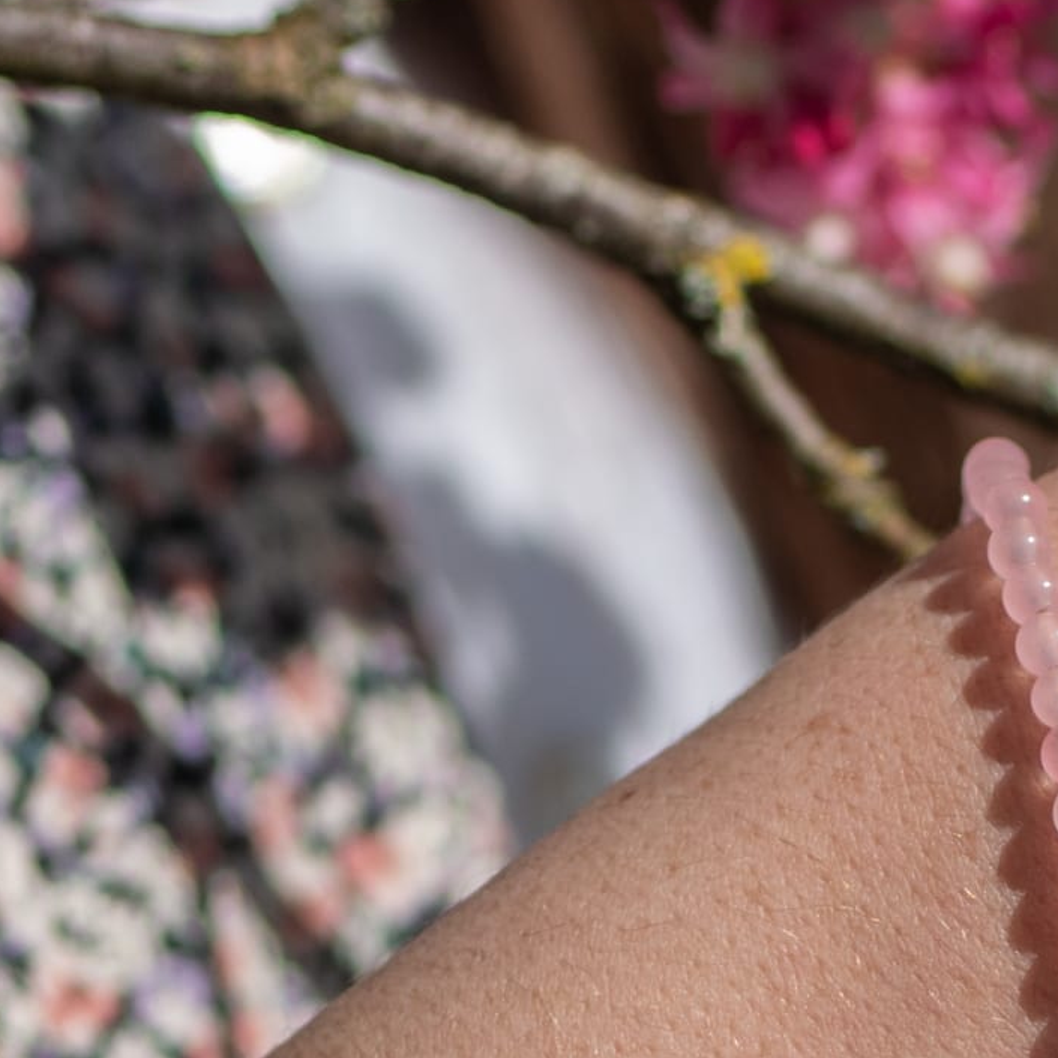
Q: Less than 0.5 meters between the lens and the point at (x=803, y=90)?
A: Yes
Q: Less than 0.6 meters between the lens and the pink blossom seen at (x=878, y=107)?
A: Yes
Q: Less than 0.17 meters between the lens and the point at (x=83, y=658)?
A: No
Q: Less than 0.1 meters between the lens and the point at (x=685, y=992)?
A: No
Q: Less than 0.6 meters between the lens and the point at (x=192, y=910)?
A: Yes
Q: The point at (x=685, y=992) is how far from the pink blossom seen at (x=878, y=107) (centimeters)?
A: The distance from the pink blossom seen at (x=878, y=107) to the point at (x=685, y=992) is 11.9 centimeters.
